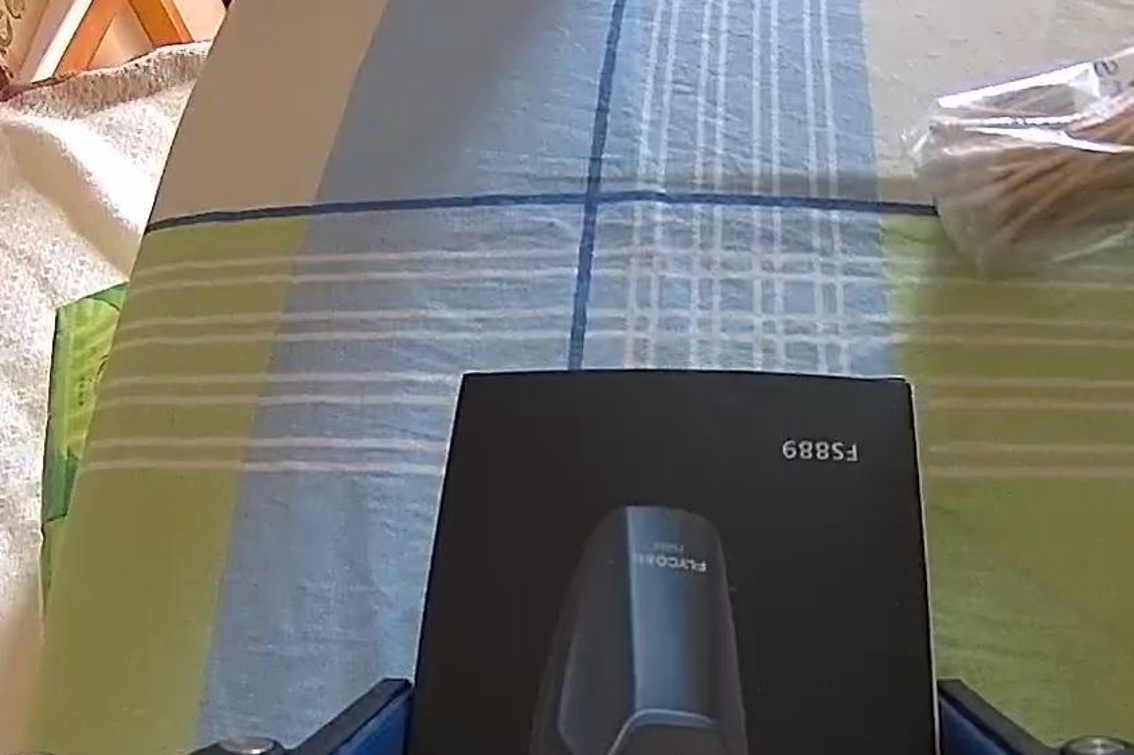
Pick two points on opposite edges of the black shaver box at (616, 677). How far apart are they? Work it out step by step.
True span ≈ 7.1 cm
Opposite edges: (416, 679), (932, 674)
Apparent span = √((932 - 416)² + (679 - 674)²) = 516 px
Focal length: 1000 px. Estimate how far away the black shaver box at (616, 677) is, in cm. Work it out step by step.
Depth = focal length · true span / apparent span = 1000 · 7.1 / 516 = 13.8 cm
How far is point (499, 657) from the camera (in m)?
0.14
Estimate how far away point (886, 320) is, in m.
0.23
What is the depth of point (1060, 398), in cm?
21.8
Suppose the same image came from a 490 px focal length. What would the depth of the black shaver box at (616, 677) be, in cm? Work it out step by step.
Depth = focal length · true span / apparent span = 490 · 7.1 / 516 = 6.7 cm
